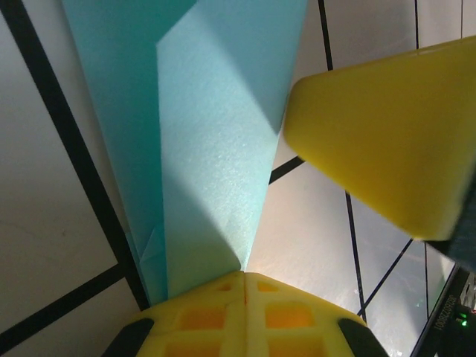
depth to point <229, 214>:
73 mm
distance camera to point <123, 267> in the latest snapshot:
71 mm
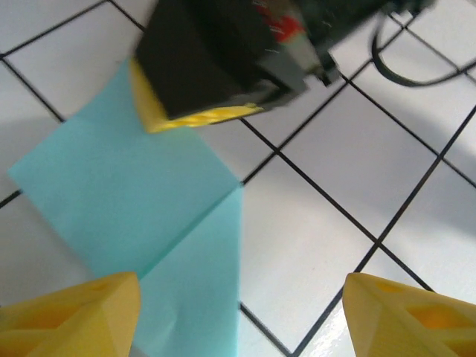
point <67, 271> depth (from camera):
180 mm
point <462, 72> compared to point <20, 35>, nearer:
Point <20, 35>
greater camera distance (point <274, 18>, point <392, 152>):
Point <392, 152>
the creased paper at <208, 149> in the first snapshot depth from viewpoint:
58 mm
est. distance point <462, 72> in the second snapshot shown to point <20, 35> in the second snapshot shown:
394 mm
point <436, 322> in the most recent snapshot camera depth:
72 mm
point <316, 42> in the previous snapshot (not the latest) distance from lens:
112 mm
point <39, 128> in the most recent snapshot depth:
208 mm
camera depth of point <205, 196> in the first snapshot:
65 mm
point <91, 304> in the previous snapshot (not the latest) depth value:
67 mm
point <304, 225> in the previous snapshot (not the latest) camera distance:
118 mm
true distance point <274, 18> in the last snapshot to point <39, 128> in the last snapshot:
196 mm
